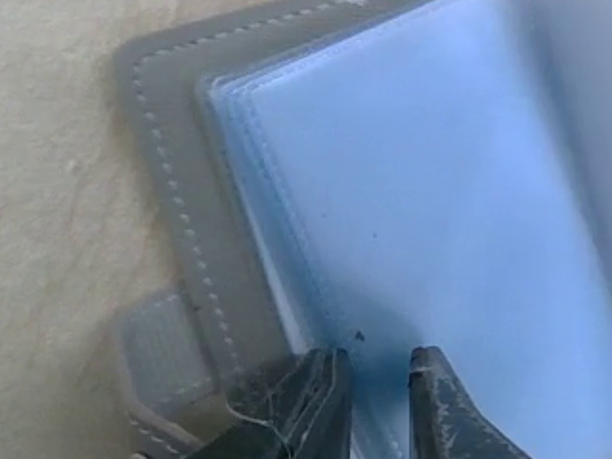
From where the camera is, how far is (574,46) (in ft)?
0.469

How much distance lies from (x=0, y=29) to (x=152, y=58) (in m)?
0.023

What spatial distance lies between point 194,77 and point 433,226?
1.90 inches

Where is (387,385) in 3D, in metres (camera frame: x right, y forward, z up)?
(0.015, 0.148, -0.028)

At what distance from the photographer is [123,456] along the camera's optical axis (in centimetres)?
15.1

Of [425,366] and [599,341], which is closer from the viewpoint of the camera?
[425,366]

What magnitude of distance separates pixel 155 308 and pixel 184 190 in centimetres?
2.1

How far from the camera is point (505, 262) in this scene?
147 mm

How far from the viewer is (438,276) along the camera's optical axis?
146 mm

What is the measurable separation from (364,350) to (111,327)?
0.044 metres

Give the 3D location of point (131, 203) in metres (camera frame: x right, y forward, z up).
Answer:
(-0.029, 0.144, 0.004)

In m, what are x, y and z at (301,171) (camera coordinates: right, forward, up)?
(0.000, 0.138, 0.010)

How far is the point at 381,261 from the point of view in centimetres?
14.4

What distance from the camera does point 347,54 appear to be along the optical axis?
13.7 cm

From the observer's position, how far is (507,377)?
0.151 meters

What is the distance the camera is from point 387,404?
149 mm

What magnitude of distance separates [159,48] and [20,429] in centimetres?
6.8

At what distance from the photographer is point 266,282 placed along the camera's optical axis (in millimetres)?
151

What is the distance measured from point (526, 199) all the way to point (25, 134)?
0.085m
